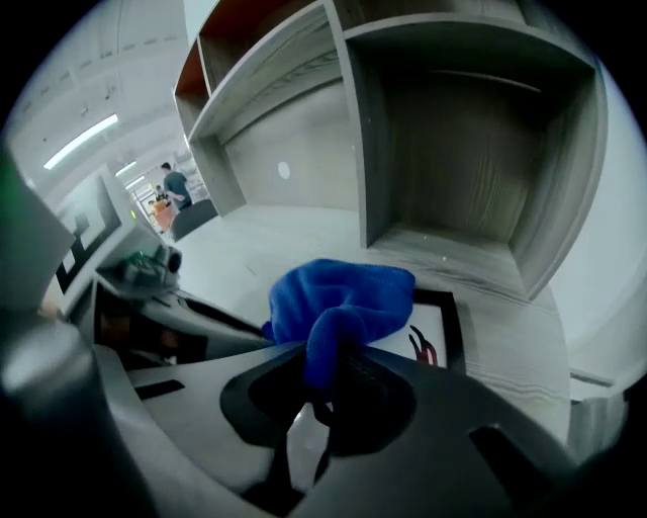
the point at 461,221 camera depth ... 8.6 inches
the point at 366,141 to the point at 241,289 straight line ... 10.1 inches
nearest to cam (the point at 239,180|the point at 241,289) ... the point at 241,289
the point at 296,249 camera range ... 10.5 inches
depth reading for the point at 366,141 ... 5.6 inches
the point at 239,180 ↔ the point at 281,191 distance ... 10.5 inches
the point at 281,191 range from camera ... 18.1 inches
